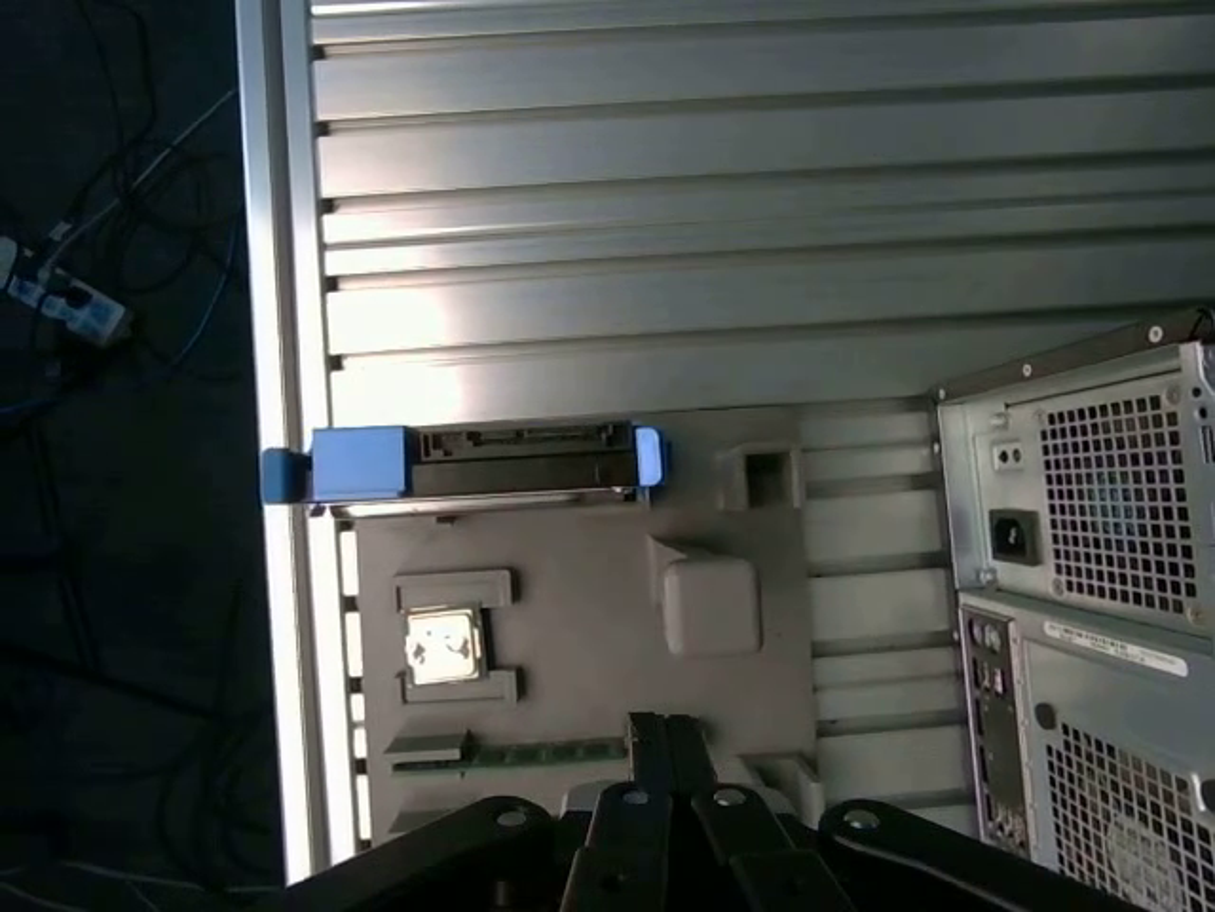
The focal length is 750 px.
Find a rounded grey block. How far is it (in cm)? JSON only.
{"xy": [712, 608], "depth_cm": 22.8}
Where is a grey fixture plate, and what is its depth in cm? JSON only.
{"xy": [570, 627], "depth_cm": 36.3}
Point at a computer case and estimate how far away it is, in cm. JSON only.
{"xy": [1092, 569], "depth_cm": 28.6}
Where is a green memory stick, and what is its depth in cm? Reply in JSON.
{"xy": [542, 751], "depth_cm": 35.2}
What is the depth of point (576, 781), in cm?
35.6
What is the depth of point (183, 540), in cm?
117.0
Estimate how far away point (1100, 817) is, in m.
0.275
